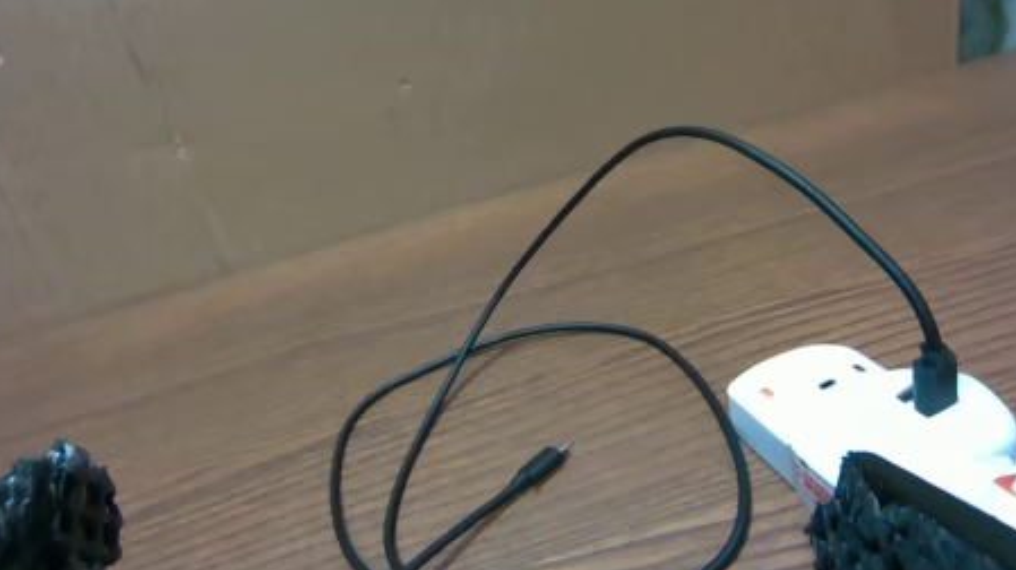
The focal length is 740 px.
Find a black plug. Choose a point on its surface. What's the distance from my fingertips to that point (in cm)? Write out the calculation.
Where the fingertips would meet: pixel (476, 490), depth ≈ 9.5 cm
Black plug: pixel (933, 369), depth ≈ 25.8 cm
Ahead = object depth - fingertip depth = 25.8 - 9.5 = 16.3 cm
Right of the fingertips ≈ 16.1 cm
Down from the fingertips ≈ 1.8 cm
Total distance = √(ahead² + right² + down²) = √(16.3² + 16.1² + 1.8²) = 23.0 cm
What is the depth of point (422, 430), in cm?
38.9
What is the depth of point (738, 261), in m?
0.454
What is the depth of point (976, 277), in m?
0.382
